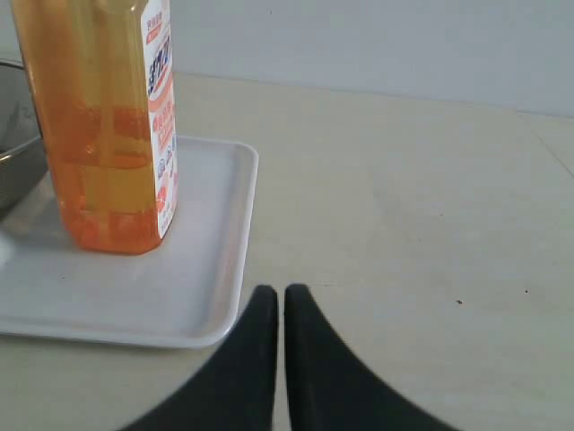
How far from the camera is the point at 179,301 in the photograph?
1.070 ft

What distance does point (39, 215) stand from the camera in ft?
1.260

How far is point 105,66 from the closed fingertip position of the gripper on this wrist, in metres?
0.208

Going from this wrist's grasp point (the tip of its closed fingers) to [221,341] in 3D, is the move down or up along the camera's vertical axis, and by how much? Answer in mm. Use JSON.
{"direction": "down", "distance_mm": 67}

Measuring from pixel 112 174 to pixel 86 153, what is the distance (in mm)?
21

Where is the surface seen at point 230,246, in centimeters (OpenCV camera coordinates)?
(-4.7, 4.2, 37.7)

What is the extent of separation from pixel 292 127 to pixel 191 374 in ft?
1.154

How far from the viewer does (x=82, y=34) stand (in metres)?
0.252

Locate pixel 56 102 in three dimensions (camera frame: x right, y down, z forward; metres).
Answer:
(-0.141, -0.058, 0.275)

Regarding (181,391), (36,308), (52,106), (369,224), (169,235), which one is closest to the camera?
(181,391)

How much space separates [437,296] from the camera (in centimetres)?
35.6

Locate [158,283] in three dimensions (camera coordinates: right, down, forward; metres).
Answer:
(-0.097, 0.066, 0.338)

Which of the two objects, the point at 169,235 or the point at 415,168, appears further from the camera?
the point at 415,168

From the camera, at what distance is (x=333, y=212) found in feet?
1.413

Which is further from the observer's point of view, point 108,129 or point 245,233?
point 245,233

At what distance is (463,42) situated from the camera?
62.1 cm

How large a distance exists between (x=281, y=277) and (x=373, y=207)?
0.138 metres

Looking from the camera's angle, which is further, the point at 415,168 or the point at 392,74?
the point at 392,74

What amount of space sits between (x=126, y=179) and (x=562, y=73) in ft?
2.064

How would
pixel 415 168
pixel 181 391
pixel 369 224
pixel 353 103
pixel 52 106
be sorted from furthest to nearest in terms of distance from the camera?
pixel 353 103 > pixel 415 168 > pixel 369 224 > pixel 52 106 > pixel 181 391

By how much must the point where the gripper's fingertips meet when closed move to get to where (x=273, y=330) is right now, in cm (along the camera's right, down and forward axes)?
(-0.2, -0.4, -2.8)

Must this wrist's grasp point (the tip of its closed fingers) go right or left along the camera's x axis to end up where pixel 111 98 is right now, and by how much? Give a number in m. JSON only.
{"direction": "left", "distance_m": 0.107}

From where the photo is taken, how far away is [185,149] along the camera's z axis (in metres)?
0.493

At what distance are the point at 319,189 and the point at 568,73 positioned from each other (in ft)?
1.465

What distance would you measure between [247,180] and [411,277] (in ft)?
0.612

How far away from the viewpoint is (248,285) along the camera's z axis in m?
0.346

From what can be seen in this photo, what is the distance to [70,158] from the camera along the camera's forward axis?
0.299 m
